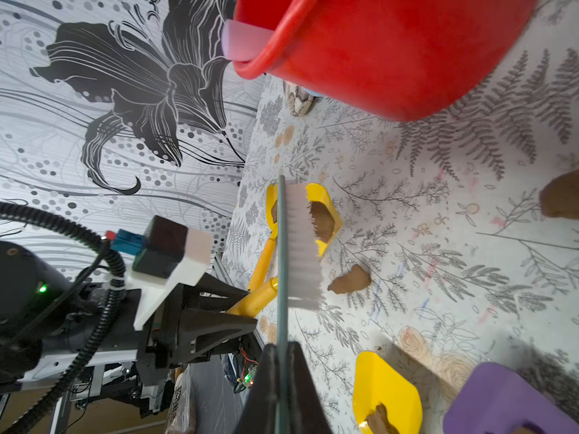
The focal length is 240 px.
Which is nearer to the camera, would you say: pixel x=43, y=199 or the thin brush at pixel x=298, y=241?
the thin brush at pixel x=298, y=241
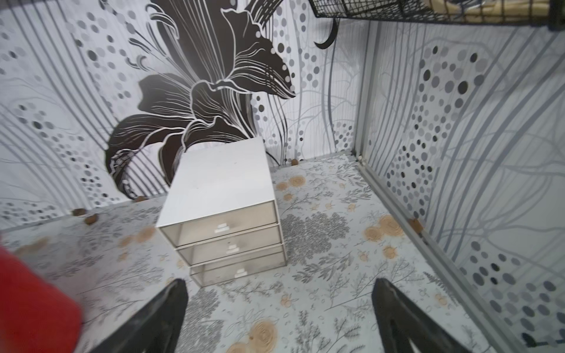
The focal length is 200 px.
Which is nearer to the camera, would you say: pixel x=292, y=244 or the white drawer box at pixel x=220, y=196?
the white drawer box at pixel x=220, y=196
